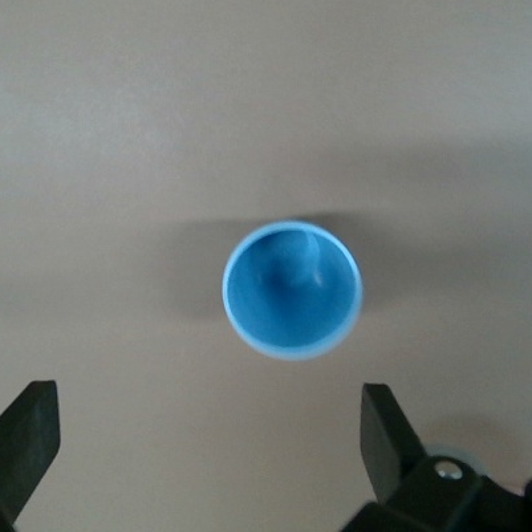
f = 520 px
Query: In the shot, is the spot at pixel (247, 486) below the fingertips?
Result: Yes.
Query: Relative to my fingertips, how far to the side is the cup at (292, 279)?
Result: Right 0.050m.
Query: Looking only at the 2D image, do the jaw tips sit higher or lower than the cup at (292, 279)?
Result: Lower.
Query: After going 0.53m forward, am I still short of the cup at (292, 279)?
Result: No.
